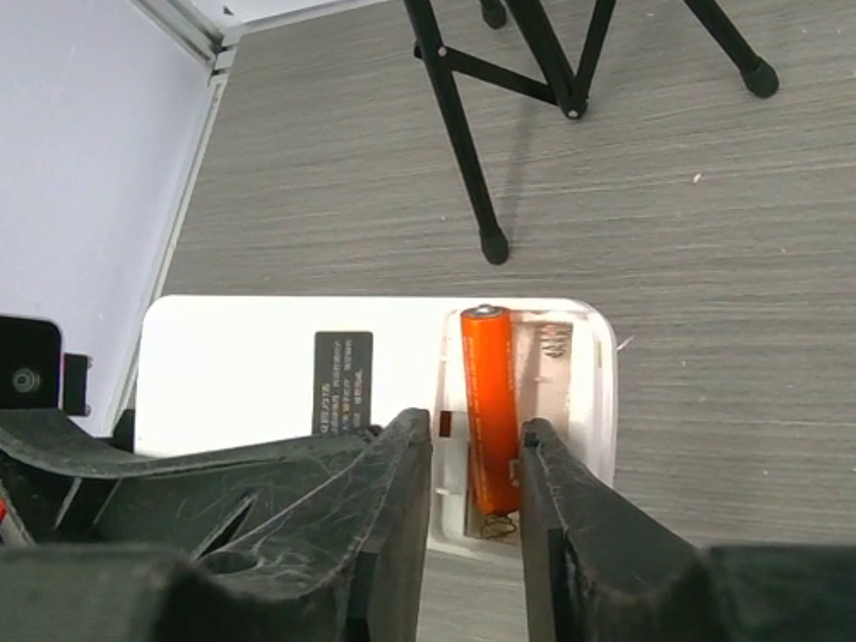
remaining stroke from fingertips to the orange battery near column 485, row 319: 0.015 meters
